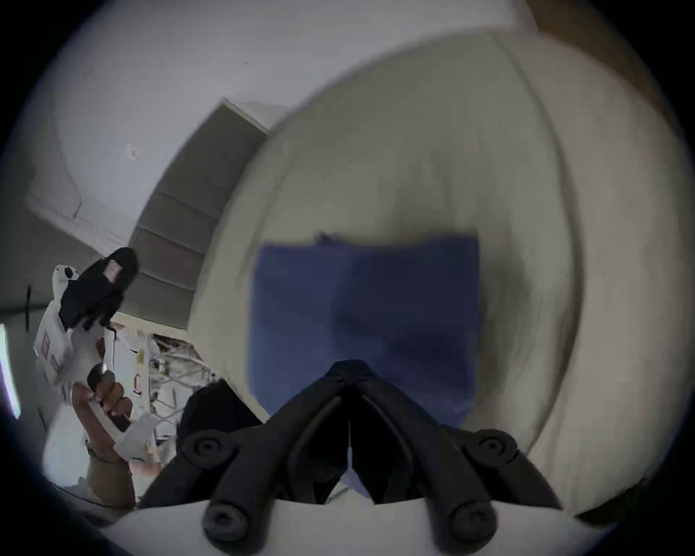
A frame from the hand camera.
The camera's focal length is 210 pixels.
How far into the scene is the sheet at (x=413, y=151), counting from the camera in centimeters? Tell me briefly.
It's roughly 18.4 centimeters from the lens.

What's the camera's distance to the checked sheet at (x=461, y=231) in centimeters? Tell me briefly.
I can't see the checked sheet here.

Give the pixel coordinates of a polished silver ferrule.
I don't see a polished silver ferrule.

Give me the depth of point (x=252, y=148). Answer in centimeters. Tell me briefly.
I'd say 88.5 centimeters.

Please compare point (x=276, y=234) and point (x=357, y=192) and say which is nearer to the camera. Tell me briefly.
Point (x=357, y=192), I think.

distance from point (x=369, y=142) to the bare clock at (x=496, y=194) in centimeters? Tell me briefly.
The camera can't see the bare clock from here.

